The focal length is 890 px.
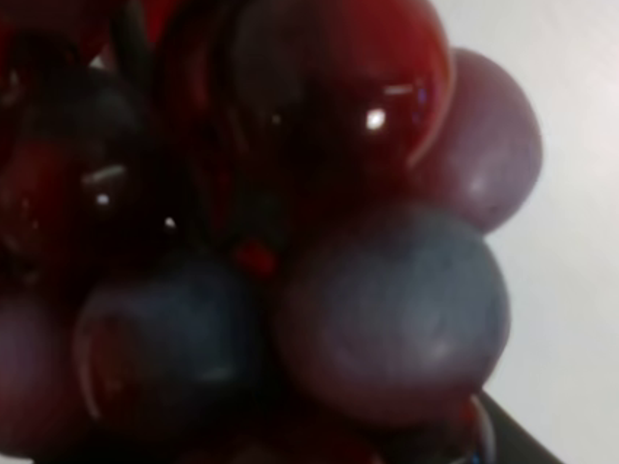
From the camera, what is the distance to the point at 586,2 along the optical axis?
0.551 feet

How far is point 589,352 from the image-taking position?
0.21 metres

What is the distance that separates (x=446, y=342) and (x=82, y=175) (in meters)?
0.04

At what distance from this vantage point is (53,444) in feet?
0.29

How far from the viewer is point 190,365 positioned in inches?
3.12

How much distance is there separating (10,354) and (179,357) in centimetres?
2.1

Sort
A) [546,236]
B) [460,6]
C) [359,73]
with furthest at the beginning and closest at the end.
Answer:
[546,236], [460,6], [359,73]

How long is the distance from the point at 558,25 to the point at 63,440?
12.2 cm

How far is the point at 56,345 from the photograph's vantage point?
8.9cm

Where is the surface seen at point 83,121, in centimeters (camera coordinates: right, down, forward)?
(-2.3, -1.1, 8.7)

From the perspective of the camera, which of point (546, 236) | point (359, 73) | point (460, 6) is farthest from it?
point (546, 236)

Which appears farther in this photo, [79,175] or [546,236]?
[546,236]

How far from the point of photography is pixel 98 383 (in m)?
0.08

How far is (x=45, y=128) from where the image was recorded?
8.7 cm

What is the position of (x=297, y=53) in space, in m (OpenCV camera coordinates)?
(-0.001, -0.016, 0.079)

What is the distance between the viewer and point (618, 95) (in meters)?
0.18

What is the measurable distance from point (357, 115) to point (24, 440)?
0.05m

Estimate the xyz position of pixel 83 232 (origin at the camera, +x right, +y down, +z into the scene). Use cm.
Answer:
(-2.2, 0.0, 8.7)

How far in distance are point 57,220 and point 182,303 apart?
0.054ft

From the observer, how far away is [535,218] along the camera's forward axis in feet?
0.62

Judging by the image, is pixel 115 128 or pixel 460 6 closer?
pixel 115 128

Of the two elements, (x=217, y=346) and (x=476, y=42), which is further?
(x=476, y=42)

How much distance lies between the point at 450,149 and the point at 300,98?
0.02 meters
